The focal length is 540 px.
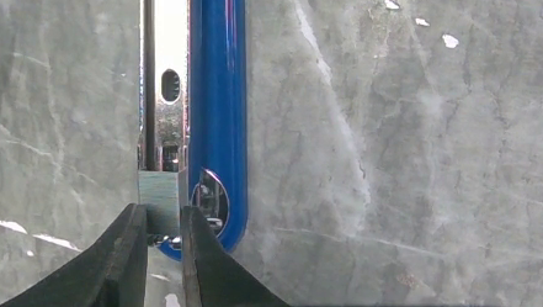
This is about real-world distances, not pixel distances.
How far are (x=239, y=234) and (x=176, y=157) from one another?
0.04 m

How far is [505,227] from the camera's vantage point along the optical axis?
17.6cm

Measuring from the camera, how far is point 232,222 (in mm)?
177

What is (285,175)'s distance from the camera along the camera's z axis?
0.18 m

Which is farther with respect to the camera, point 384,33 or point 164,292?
point 164,292

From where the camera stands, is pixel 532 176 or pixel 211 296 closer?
pixel 211 296

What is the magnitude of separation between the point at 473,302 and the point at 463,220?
0.03m

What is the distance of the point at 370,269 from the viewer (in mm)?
183

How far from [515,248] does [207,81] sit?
4.21 inches

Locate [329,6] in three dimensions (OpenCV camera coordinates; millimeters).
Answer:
(18, -47, 175)

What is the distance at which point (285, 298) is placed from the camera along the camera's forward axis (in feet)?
0.62

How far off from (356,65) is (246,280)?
0.10 m

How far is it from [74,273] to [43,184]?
12.0 cm

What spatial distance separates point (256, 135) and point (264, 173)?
0.043 ft

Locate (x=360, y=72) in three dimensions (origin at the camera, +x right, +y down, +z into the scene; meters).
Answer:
(0.027, -0.026, 0.176)

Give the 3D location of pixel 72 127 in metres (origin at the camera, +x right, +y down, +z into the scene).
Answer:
(-0.075, -0.010, 0.192)

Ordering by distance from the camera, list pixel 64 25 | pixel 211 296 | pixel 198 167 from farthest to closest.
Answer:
pixel 64 25 → pixel 198 167 → pixel 211 296

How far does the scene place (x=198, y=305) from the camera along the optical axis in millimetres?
79

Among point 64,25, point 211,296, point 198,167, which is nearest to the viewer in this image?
point 211,296

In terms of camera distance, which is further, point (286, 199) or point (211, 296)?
point (286, 199)

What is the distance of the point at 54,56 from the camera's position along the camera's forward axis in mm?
190

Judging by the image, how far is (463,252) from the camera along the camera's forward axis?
178 millimetres

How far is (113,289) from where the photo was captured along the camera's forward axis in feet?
0.27
